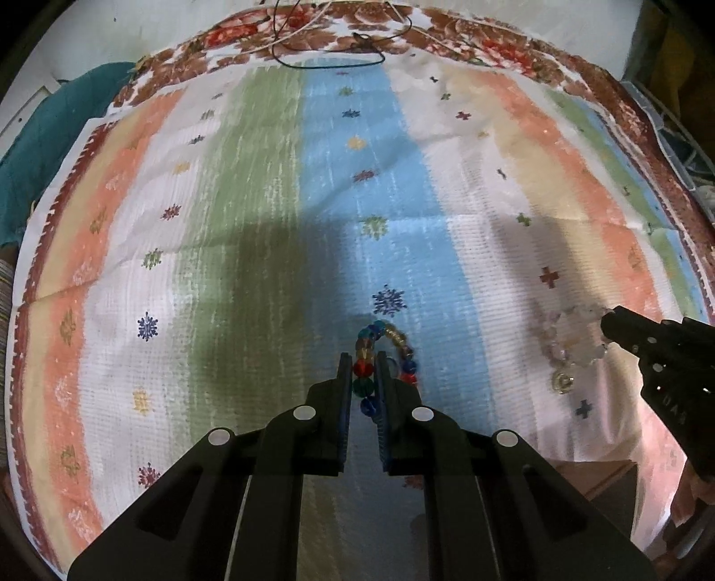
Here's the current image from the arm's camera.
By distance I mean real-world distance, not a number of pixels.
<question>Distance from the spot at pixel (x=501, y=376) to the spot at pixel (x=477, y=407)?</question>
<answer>They're about 28 mm apart.</answer>
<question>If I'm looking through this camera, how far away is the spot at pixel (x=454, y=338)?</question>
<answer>Looks like 176 mm.</answer>
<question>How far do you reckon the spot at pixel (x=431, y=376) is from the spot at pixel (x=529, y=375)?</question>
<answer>It comes to 76 mm.</answer>
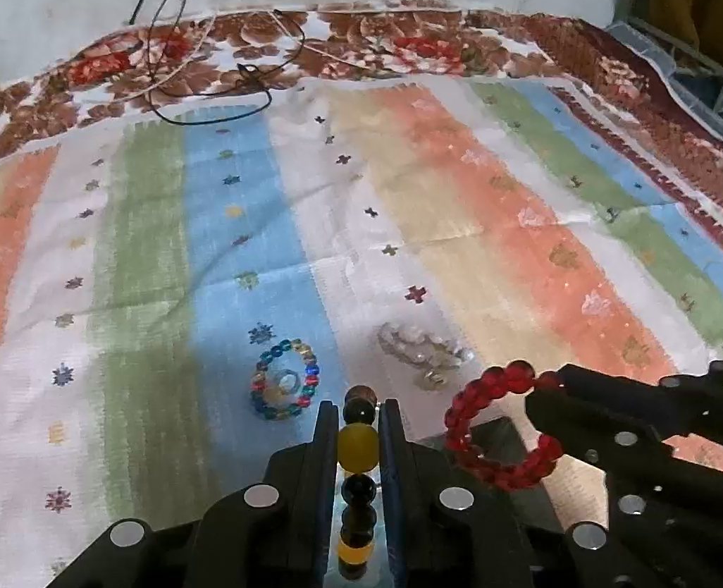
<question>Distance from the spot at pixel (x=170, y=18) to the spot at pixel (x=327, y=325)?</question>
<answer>They're about 830 mm apart.</answer>
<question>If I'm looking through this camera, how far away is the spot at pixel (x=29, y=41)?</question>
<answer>Looks like 625 mm.</answer>
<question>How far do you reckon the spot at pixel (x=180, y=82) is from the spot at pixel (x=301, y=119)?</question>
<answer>It comes to 289 mm.</answer>
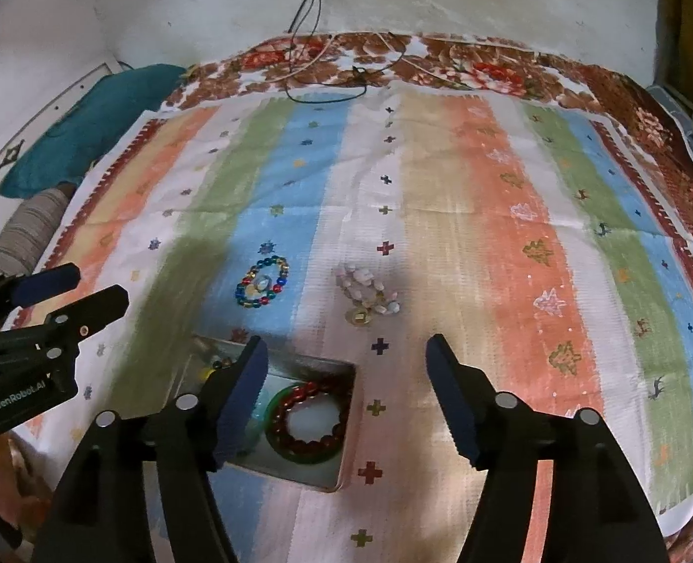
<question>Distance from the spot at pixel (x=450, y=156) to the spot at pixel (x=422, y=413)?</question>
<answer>They're about 376 mm apart.</answer>
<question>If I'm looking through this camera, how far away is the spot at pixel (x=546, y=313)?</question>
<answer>Looks like 272 mm.</answer>
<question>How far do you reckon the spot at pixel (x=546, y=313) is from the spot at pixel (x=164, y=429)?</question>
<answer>It comes to 335 mm.</answer>
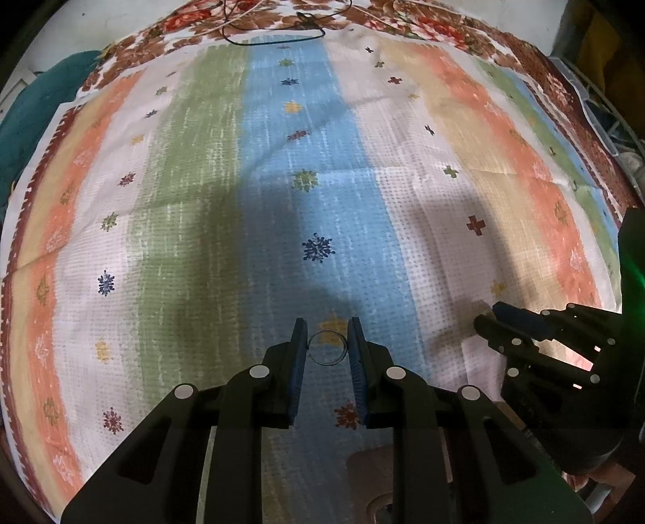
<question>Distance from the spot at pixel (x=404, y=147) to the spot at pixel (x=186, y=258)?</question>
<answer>They're about 215 mm apart.</answer>
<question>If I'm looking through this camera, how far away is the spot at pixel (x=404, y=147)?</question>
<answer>Looks like 211 mm.</answer>
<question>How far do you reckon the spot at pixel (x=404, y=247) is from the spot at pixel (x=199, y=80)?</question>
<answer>It comes to 353 mm.</answer>
